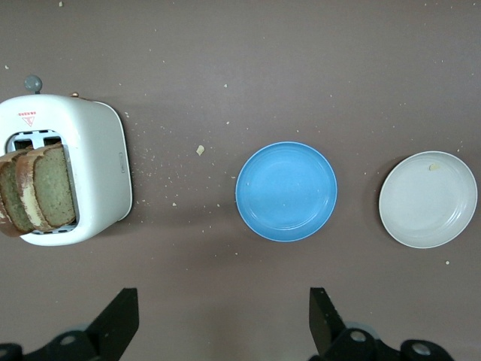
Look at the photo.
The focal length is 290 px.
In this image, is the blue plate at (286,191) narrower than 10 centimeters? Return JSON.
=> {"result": false}
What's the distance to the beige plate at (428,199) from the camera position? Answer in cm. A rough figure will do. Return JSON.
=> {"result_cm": 58}
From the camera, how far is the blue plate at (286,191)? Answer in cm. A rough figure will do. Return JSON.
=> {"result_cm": 58}
